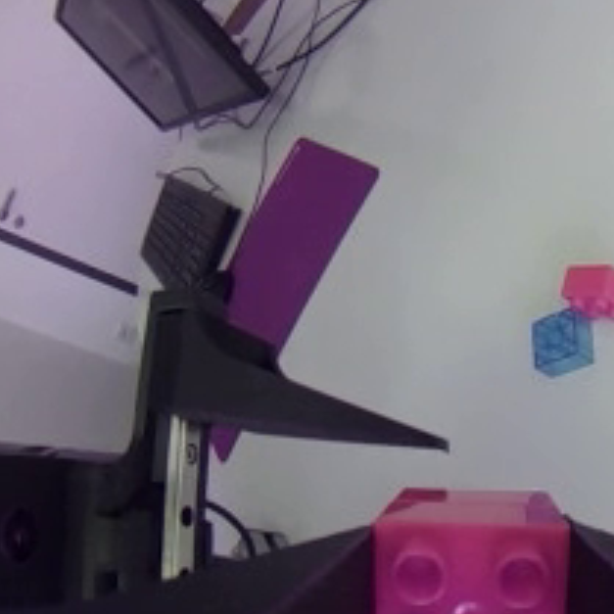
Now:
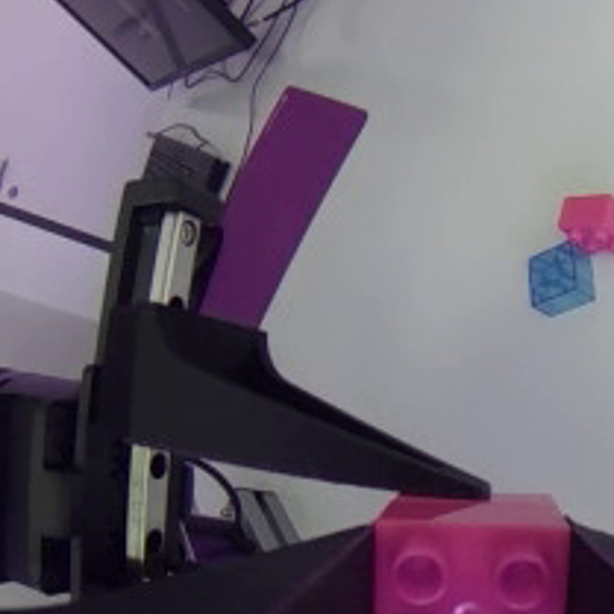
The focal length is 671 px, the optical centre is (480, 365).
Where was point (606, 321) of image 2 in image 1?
[606, 380]
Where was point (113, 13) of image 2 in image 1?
[126, 51]
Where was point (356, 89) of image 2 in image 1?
[368, 144]
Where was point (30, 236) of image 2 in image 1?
[36, 267]
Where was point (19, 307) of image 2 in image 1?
[22, 336]
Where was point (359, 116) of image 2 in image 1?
[371, 172]
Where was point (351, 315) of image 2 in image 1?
[361, 367]
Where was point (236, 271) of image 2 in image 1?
[247, 317]
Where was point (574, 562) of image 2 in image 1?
on the gripper
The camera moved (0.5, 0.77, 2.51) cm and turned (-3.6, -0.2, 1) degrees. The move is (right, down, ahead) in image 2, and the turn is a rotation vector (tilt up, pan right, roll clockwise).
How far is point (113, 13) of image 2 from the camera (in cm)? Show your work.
Match in image 1: (126, 51)
Lens distortion: too large to triangulate
Estimated depth ≈ 90.7 cm
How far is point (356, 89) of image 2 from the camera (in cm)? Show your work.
Match in image 1: (368, 144)
Lens distortion: too large to triangulate
Estimated depth ≈ 63.4 cm
